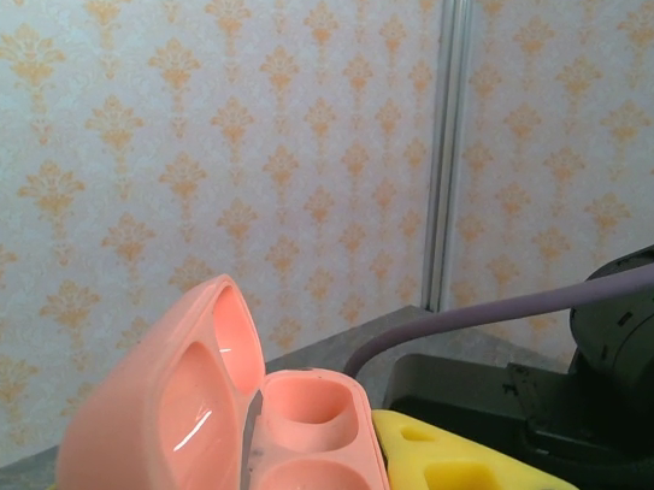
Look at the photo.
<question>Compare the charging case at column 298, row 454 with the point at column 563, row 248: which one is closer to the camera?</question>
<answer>The charging case at column 298, row 454</answer>
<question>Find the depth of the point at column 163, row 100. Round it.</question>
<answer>52 cm</answer>
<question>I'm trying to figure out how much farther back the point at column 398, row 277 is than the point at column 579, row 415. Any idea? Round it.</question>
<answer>69 cm</answer>
